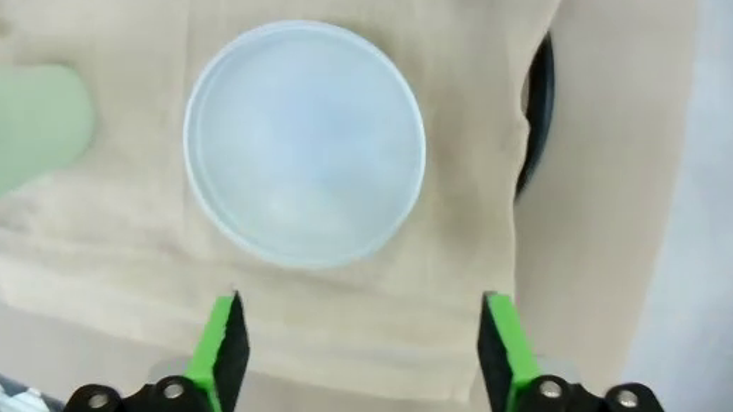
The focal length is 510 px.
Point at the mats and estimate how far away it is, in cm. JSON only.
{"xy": [539, 124], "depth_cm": 23.3}
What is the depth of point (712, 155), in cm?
108.1
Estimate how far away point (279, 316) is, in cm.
30.3
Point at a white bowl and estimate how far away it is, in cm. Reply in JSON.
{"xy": [306, 143], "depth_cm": 26.1}
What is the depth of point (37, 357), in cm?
37.9
